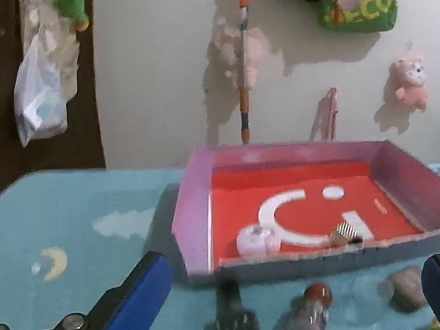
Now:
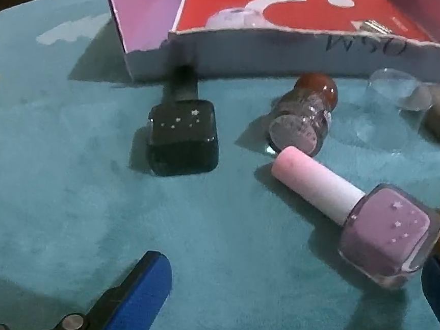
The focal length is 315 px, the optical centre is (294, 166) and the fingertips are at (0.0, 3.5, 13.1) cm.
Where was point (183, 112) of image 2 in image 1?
[238, 321]
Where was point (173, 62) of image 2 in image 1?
[220, 277]
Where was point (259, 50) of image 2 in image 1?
[278, 269]
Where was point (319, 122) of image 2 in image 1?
[321, 319]
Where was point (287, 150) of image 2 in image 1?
out of view
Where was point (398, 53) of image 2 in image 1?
[374, 252]
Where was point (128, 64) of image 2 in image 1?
[190, 279]
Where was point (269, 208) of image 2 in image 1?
out of view
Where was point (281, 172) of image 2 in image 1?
out of view
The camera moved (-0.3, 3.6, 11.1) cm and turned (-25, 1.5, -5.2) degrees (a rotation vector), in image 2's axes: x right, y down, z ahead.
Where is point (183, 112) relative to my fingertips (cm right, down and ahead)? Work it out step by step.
In image 1: (238, 321)
Lens distortion: too large to triangulate
Depth: about 14.4 cm
Right of the camera: about -5.3 cm
Down from the camera: about -2.6 cm
Offset = (right, down, depth) - fingertips = (-5.3, -2.6, 14.4) - (0.0, 3.5, 13.1) = (-5.3, -6.1, 1.3) cm
Between the fingers? no
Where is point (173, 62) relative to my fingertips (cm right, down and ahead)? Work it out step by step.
In image 1: (220, 277)
Lens distortion: too large to triangulate
Depth: about 17.8 cm
Right of the camera: about -7.5 cm
Down from the camera: about -6.4 cm
Offset = (right, down, depth) - fingertips = (-7.5, -6.4, 17.8) - (0.0, 3.5, 13.1) = (-7.5, -9.9, 4.7) cm
Between the fingers? no
